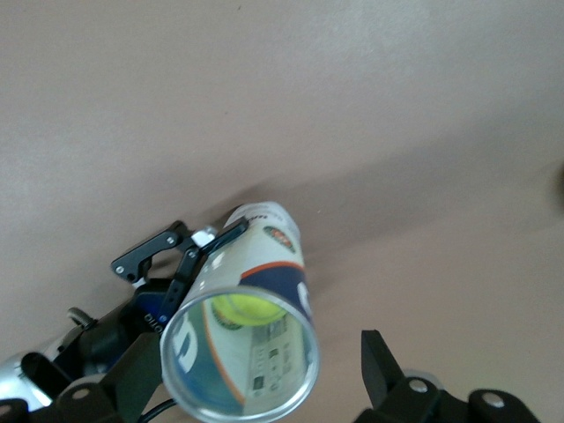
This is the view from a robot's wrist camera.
The yellow-green felt tennis ball at <238, 308> is located 3 inches from the end effector's fingertips.
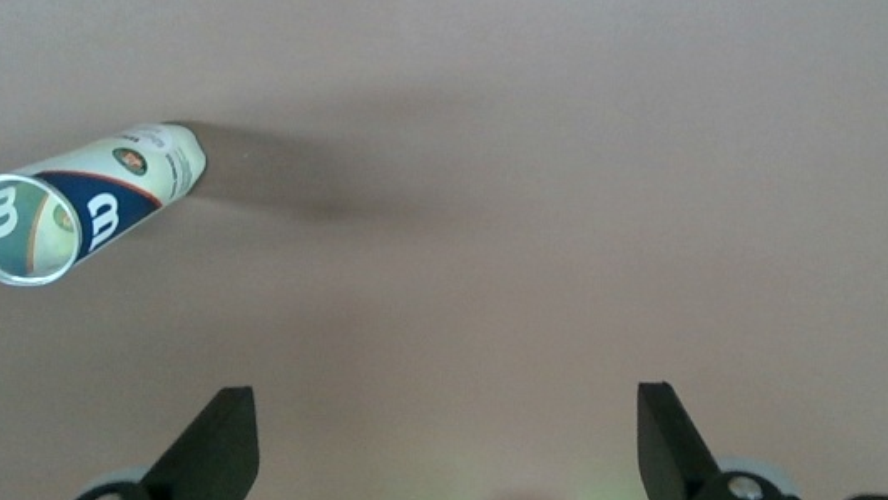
The can at <77, 204> is located 14 inches from the end effector's fingertips.
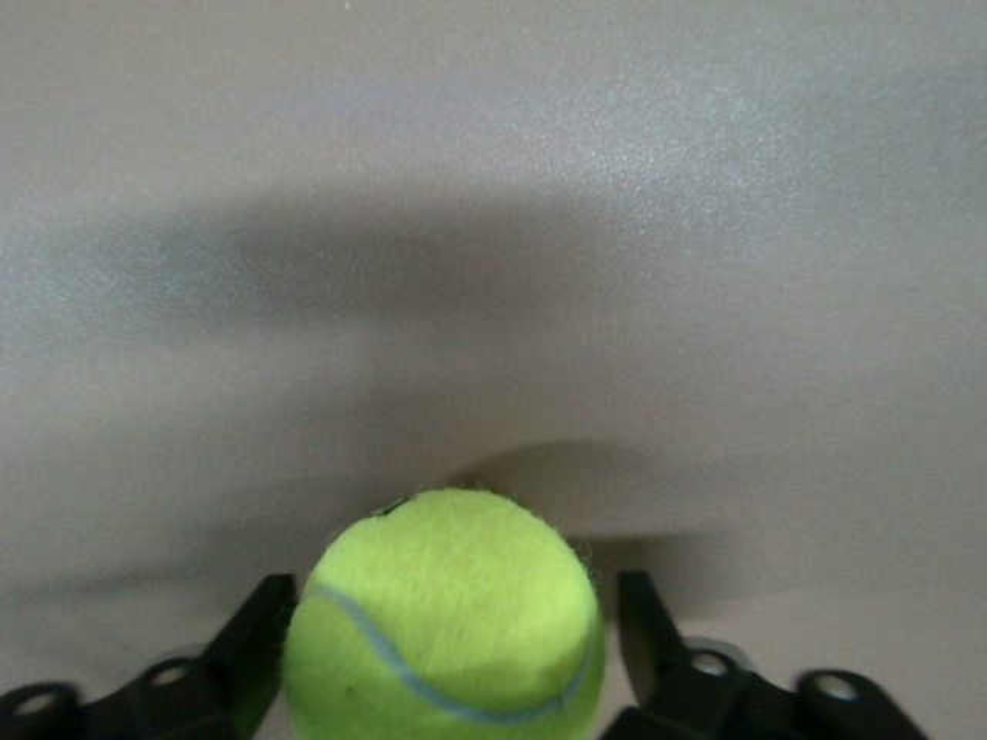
The fuzzy yellow-green tennis ball at <448, 618> is located 2 inches from the end effector's fingertips.
